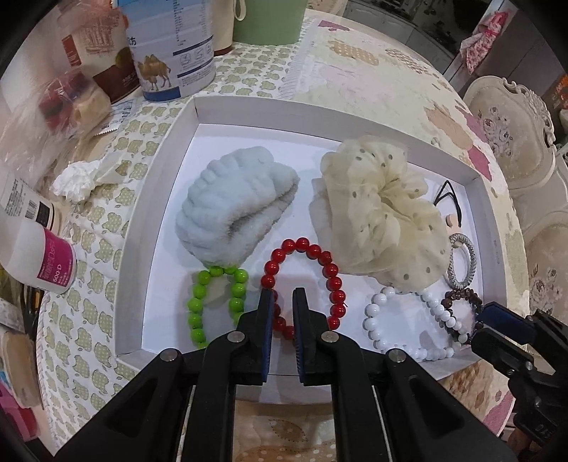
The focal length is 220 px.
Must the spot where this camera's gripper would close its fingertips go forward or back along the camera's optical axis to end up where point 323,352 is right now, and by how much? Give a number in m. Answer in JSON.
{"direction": "back", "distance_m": 0.057}

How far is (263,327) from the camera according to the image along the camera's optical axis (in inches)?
3.39

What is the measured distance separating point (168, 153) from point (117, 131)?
0.115 m

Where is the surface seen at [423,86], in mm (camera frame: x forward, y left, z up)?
(301, -289, 315)

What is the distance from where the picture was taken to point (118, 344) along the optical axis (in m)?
0.089

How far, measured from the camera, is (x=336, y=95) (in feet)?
0.735

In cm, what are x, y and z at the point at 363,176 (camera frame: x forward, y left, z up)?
(13.3, -5.2, 4.1)

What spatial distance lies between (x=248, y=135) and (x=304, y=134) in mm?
52

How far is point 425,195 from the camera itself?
0.621ft

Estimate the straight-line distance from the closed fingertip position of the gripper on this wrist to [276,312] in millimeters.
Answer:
13

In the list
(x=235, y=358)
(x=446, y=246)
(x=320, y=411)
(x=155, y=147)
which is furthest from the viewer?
(x=155, y=147)

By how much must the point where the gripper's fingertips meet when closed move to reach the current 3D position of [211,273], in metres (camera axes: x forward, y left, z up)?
(0.003, 0.046, 0.013)

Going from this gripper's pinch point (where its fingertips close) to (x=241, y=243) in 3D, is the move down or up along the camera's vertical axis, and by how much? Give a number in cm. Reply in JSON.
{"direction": "up", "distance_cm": 3.2}

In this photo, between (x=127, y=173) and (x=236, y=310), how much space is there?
15.5 centimetres

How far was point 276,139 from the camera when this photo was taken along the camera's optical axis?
0.182 metres

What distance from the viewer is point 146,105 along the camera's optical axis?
0.609ft

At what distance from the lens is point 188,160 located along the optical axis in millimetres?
164

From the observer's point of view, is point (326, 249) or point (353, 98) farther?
point (353, 98)

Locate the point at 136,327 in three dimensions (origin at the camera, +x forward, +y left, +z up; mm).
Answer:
(113, 98, -59)

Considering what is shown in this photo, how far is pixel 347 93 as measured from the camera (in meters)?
0.230

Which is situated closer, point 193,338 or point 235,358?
point 235,358

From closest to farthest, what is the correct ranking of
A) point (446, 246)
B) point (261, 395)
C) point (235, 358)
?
point (235, 358) → point (261, 395) → point (446, 246)

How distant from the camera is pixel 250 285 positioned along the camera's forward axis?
0.460 feet

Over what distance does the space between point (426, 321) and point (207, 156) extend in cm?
23.5

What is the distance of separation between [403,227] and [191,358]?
0.147m

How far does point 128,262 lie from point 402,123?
1.069 ft

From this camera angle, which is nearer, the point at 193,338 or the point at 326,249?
the point at 193,338
